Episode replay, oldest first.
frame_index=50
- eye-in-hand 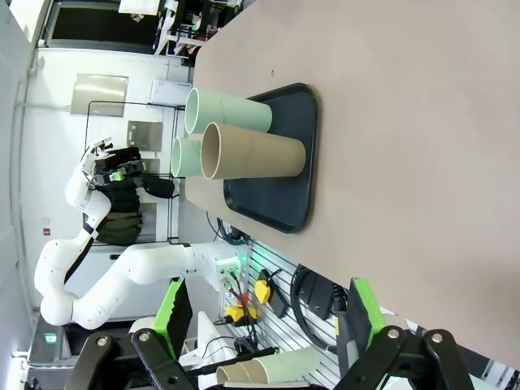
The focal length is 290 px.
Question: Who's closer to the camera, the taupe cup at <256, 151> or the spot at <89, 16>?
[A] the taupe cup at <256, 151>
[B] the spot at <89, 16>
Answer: [A] the taupe cup at <256, 151>

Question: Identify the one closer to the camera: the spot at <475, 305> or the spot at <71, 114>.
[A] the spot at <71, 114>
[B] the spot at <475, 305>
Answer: [B] the spot at <475, 305>

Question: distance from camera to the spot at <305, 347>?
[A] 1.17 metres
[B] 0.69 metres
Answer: [B] 0.69 metres

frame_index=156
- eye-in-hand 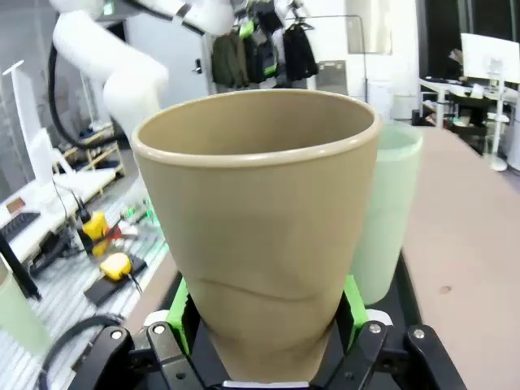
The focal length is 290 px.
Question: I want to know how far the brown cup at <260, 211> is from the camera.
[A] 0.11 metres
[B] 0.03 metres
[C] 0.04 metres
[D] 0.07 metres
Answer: [D] 0.07 metres

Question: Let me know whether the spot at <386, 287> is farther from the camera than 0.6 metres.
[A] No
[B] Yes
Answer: [A] No

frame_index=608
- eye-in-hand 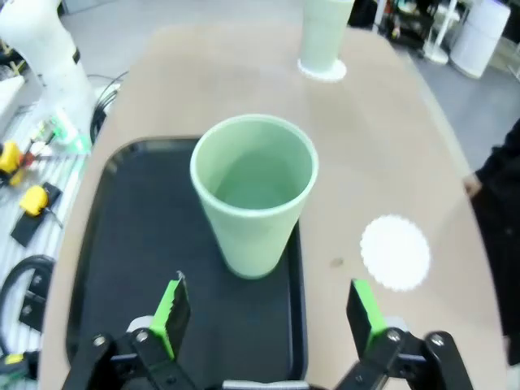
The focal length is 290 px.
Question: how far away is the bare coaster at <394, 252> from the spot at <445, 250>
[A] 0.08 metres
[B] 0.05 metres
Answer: [A] 0.08 metres

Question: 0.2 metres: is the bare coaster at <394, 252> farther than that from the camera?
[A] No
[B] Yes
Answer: [B] Yes

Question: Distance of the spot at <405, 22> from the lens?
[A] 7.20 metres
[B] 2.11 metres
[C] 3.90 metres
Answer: [B] 2.11 metres

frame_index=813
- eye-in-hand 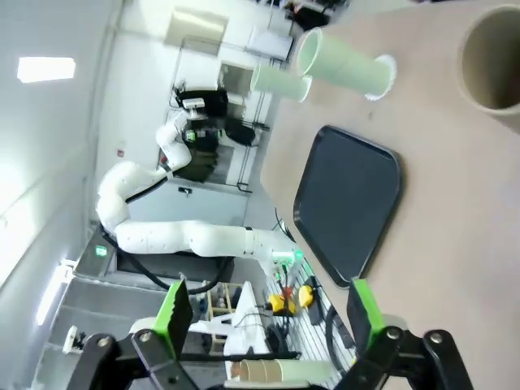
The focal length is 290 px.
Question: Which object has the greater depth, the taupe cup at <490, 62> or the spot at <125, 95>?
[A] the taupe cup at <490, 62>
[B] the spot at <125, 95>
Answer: [B] the spot at <125, 95>

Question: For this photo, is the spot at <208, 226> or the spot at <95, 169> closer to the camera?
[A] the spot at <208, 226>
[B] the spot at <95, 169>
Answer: [A] the spot at <208, 226>

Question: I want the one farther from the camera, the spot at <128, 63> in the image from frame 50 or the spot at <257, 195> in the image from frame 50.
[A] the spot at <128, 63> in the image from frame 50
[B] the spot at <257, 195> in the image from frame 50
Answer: [A] the spot at <128, 63> in the image from frame 50

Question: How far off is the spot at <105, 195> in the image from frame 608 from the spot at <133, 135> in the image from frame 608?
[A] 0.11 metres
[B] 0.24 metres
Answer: [A] 0.11 metres

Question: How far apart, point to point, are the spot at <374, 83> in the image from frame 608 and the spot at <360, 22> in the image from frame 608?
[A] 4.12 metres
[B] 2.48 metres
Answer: [B] 2.48 metres

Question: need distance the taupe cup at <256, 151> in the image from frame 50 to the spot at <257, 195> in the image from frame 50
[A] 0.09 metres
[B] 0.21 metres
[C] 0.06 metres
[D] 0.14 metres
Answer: [B] 0.21 metres

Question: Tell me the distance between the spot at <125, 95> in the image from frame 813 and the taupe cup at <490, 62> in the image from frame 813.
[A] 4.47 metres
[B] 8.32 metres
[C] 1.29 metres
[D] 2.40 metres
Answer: [A] 4.47 metres

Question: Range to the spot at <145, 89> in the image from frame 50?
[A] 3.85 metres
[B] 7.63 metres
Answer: [A] 3.85 metres

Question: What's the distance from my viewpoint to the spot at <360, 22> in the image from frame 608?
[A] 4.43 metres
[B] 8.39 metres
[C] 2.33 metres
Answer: [C] 2.33 metres

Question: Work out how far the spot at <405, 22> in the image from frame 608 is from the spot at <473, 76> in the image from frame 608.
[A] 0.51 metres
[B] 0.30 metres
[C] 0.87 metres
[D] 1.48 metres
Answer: [C] 0.87 metres

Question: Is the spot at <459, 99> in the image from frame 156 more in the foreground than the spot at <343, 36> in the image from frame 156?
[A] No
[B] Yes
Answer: [B] Yes

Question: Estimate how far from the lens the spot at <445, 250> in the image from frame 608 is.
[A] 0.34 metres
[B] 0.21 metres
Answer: [A] 0.34 metres

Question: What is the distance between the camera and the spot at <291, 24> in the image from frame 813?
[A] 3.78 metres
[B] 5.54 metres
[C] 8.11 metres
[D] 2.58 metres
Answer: [A] 3.78 metres

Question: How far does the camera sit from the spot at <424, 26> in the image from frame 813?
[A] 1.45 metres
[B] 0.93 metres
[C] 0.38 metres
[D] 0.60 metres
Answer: [C] 0.38 metres

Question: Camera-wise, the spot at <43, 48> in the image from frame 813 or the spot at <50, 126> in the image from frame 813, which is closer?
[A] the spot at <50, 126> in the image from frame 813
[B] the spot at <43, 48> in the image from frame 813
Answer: [B] the spot at <43, 48> in the image from frame 813

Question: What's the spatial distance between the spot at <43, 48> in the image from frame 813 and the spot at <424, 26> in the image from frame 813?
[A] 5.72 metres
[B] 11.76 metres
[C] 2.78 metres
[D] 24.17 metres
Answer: [C] 2.78 metres

